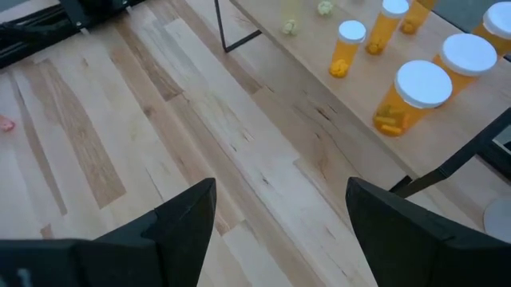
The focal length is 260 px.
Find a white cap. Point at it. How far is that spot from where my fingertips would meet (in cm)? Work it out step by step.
Where the fingertips would meet: pixel (283, 188), depth ≈ 10.9 cm
White cap: pixel (423, 83), depth ≈ 21.6 cm
Forward = object depth - fingertip depth = 21.6 - 10.9 = 10.7 cm
Right of the fingertips ≈ 12.9 cm
Down from the fingertips ≈ -7.0 cm
Distance = √(forward² + right² + down²) = √(10.7² + 12.9² + (-7.0)²) = 18.2 cm
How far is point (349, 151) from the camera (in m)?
0.425
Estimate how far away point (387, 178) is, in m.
0.403
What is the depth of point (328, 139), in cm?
43.5
